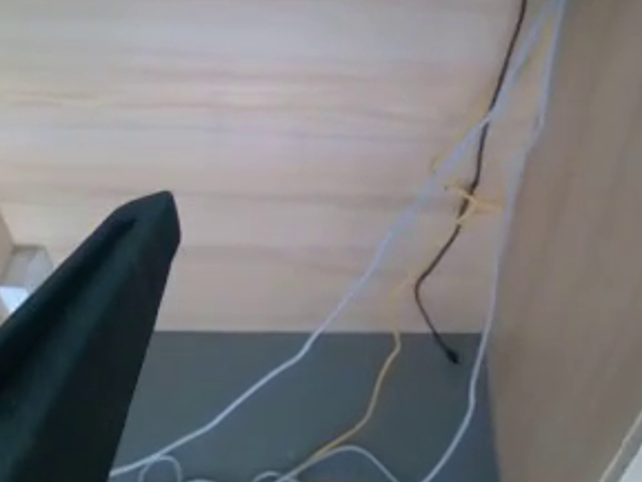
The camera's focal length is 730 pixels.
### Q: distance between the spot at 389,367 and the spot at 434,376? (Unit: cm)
7.5 centimeters

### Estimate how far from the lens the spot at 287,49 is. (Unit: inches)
36.1 inches

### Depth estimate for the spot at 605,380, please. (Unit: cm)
68.9 centimeters

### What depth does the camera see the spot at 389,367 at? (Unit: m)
1.239 meters

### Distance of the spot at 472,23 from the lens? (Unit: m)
0.870 meters

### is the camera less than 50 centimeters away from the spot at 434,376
no

